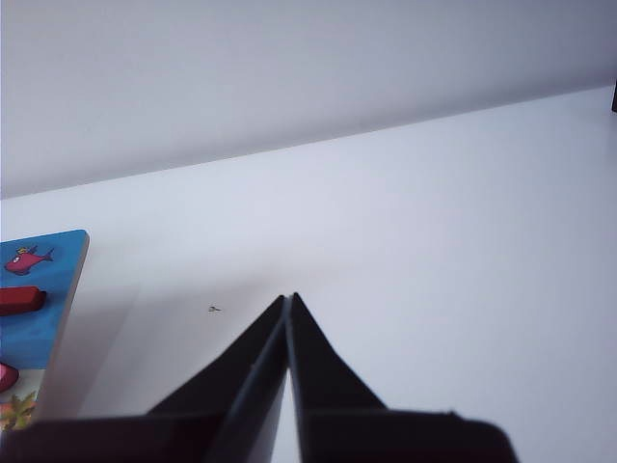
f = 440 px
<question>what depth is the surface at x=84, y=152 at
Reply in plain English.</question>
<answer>The range from the camera to the surface at x=84, y=152 is 57.3 centimeters.</answer>
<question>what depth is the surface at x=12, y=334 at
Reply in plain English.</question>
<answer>The range from the camera to the surface at x=12, y=334 is 25.2 centimeters.</answer>
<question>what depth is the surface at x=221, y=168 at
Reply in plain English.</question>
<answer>The range from the camera to the surface at x=221, y=168 is 54.7 centimeters.</answer>
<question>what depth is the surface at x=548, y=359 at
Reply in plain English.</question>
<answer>The range from the camera to the surface at x=548, y=359 is 23.3 centimeters.</answer>
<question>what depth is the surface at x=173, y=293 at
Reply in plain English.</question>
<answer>The range from the camera to the surface at x=173, y=293 is 34.0 centimeters.</answer>
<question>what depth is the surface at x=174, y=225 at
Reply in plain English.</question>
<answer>The range from the camera to the surface at x=174, y=225 is 43.7 centimeters.</answer>
